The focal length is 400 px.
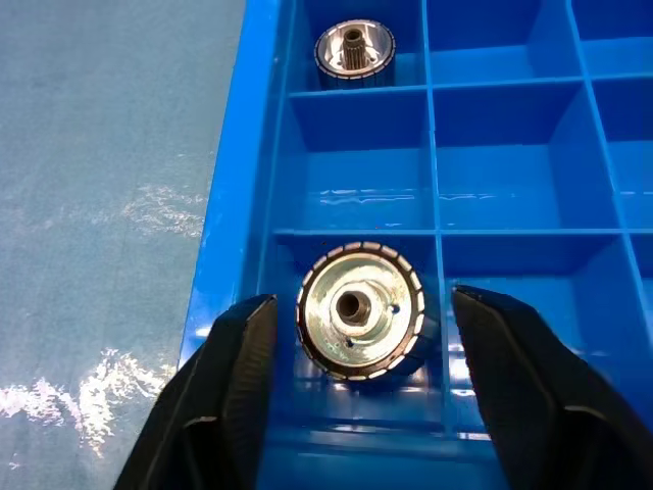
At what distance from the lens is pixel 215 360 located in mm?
72

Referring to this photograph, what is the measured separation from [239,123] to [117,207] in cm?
9.9

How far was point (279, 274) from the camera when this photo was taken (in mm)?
129

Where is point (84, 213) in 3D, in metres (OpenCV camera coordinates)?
(-0.115, -0.017, 0.189)

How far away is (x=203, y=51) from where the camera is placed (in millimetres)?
222

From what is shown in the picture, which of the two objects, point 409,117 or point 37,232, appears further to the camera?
point 37,232

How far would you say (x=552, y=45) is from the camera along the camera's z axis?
0.156m

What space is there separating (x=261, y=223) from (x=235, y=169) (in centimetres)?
1.7

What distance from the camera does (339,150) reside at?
175 millimetres

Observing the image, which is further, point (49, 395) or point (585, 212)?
point (49, 395)

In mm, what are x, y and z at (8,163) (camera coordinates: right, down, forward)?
(-166, -45, 207)

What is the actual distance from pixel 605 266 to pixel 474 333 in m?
0.056

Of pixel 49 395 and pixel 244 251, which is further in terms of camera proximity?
pixel 49 395

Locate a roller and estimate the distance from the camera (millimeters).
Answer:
(359, 315), 113 millimeters

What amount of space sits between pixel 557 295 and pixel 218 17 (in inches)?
8.95

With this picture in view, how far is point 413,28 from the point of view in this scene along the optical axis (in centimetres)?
17.9

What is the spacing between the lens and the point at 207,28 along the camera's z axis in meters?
0.229

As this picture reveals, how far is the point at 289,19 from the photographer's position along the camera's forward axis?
0.151m
